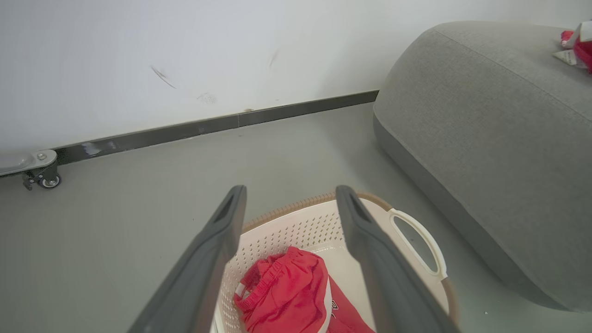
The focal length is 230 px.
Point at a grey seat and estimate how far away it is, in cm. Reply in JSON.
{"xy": [484, 103], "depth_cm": 35.0}
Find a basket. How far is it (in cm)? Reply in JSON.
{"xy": [301, 225], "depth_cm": 34.7}
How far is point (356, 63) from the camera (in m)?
0.668
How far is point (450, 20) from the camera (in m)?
0.688
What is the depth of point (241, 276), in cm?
34.4
